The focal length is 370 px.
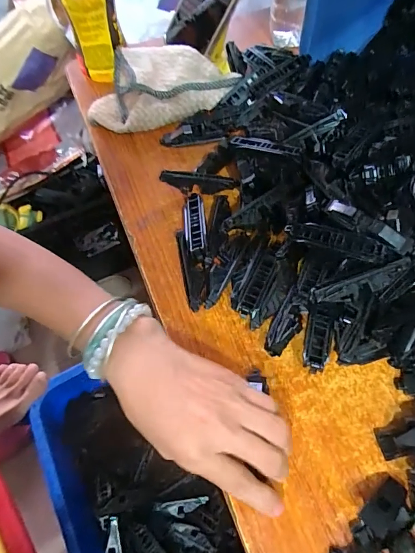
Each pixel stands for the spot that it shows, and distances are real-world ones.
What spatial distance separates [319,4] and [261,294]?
0.37 metres

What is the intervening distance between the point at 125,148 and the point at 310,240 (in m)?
0.25

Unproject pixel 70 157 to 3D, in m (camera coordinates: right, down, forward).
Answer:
(-0.272, -0.238, 0.726)

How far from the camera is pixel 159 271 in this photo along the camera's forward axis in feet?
1.17

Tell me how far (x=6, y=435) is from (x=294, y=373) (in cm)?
81.0

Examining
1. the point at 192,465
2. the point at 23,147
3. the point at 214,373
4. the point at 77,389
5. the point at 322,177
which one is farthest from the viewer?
the point at 23,147

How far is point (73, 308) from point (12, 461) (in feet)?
2.38

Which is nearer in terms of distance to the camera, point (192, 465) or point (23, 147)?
point (192, 465)

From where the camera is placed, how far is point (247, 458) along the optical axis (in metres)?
0.24

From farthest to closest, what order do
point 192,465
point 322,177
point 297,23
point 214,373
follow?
point 297,23
point 322,177
point 214,373
point 192,465

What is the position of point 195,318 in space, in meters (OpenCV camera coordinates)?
(-0.011, 0.036, 0.335)

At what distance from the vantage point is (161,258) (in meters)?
0.36

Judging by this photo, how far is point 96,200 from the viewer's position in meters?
0.81

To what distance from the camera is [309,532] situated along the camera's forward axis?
0.872ft

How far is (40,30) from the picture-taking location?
1.999 feet

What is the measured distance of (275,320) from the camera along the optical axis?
31.8 centimetres

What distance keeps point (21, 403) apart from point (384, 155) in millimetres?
527

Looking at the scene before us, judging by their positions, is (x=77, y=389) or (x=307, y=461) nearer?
(x=307, y=461)

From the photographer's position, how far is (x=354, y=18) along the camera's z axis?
1.523 feet

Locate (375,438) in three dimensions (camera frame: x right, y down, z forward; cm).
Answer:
(12.5, 12.0, 28.9)

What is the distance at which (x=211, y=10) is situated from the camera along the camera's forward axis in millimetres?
506

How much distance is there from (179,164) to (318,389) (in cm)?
27.1

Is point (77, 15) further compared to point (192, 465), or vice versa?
point (77, 15)
